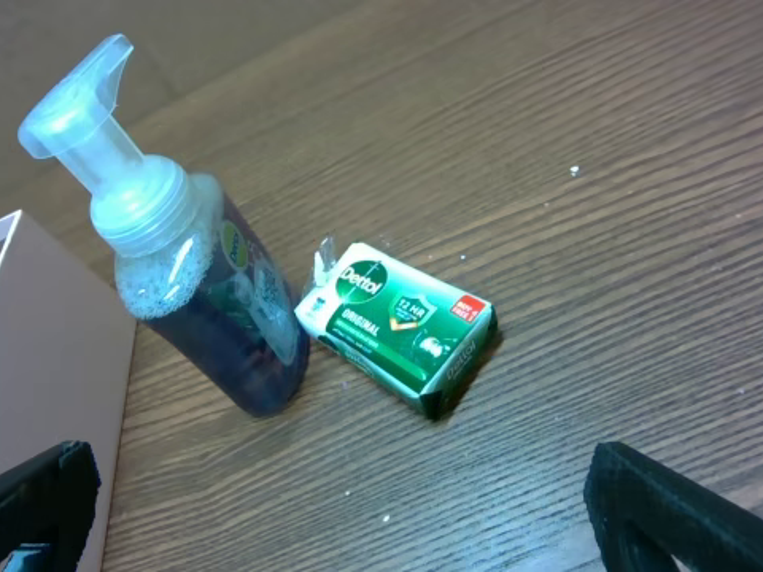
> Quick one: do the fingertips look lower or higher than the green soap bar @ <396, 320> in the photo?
lower
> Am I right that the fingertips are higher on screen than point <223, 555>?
yes
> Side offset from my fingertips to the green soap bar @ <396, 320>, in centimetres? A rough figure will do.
right by 3 cm
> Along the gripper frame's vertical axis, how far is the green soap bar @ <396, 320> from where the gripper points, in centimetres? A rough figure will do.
down by 4 cm
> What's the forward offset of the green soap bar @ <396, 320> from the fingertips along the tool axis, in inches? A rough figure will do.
5 in
